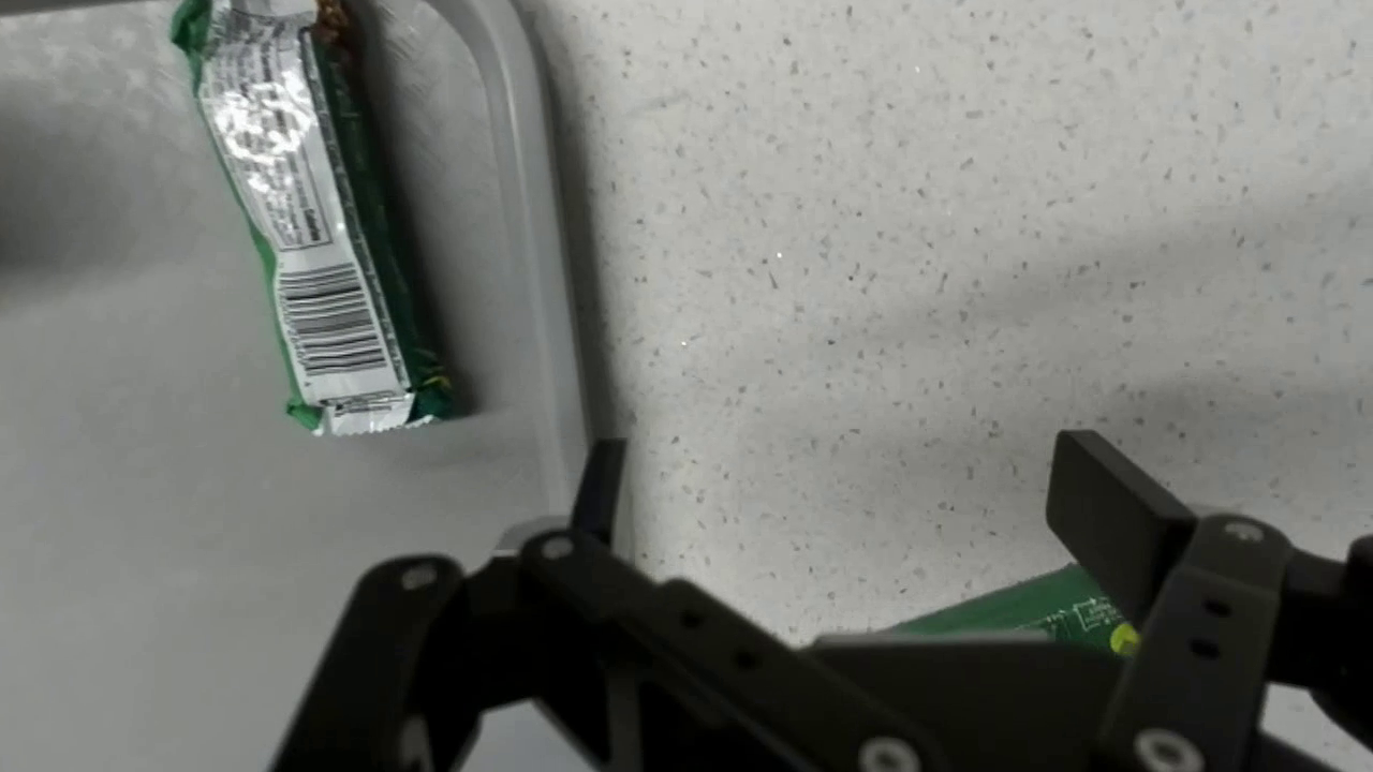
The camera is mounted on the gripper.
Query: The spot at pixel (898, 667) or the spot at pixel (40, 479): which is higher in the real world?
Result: The spot at pixel (898, 667).
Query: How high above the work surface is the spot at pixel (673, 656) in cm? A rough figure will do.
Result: 17 centimeters.
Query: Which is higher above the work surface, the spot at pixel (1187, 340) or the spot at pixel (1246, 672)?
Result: The spot at pixel (1246, 672).
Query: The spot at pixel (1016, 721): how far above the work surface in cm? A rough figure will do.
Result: 17 centimeters.
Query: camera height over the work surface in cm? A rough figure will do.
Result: 24 centimeters.
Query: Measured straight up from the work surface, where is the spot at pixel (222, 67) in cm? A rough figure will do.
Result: 3 centimeters.
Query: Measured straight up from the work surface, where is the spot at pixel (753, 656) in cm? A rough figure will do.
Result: 17 centimeters.
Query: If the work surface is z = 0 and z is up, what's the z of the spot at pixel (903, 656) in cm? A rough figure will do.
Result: 16 centimeters.
